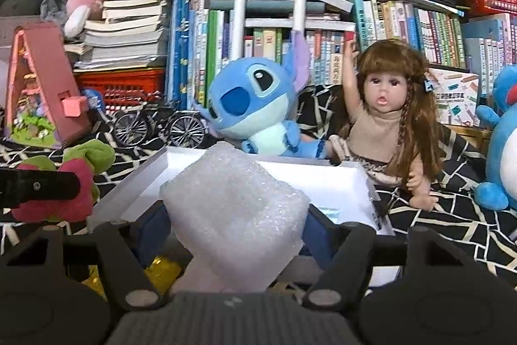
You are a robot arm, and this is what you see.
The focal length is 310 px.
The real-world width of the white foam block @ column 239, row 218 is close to 7 cm.
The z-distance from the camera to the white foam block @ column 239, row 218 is 14 cm.
